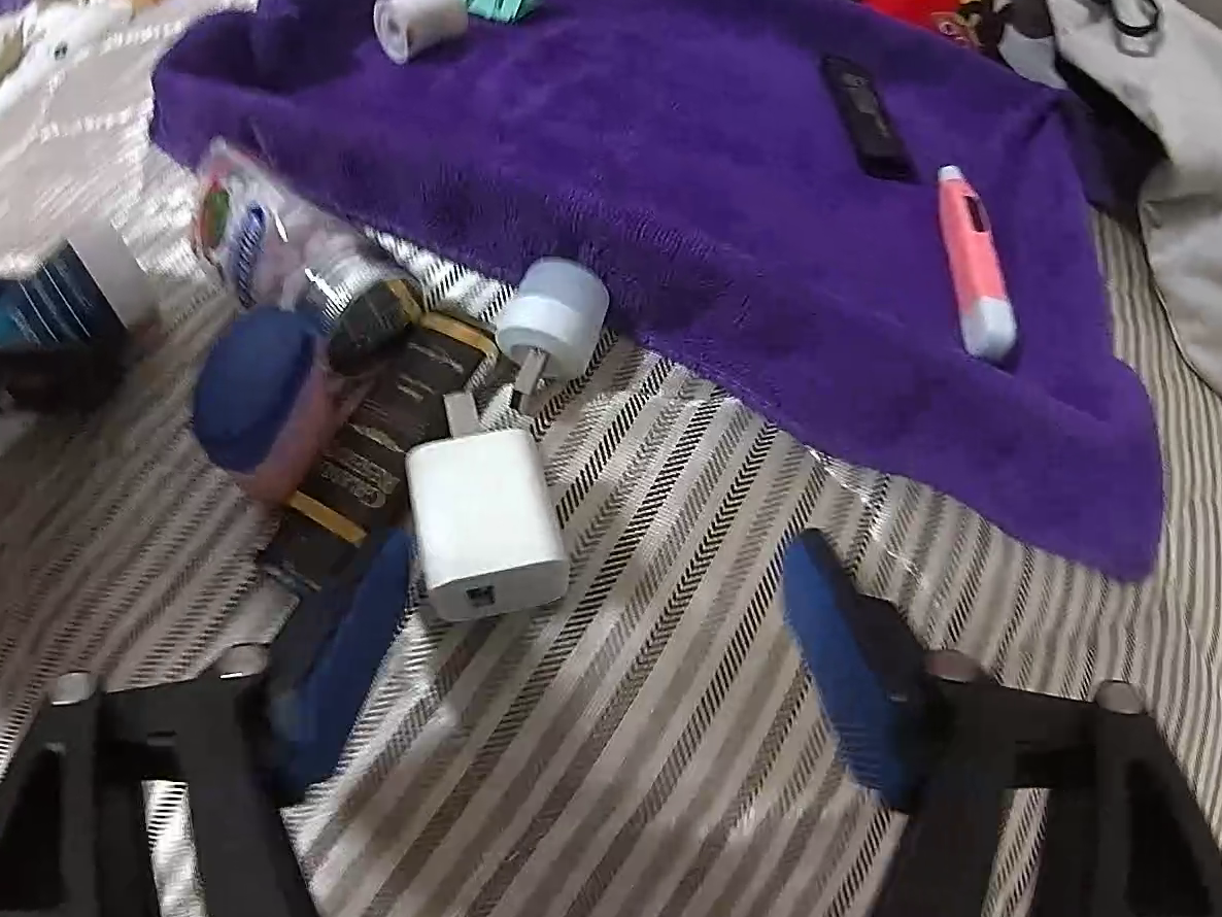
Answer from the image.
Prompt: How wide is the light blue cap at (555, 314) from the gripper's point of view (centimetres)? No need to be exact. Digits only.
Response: 2

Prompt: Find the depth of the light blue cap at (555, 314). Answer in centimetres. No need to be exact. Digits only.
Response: 14

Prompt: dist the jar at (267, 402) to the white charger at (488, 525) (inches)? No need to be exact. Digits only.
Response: 2

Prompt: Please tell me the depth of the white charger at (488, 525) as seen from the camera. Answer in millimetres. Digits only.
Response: 109

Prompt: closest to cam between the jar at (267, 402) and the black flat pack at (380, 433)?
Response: jar

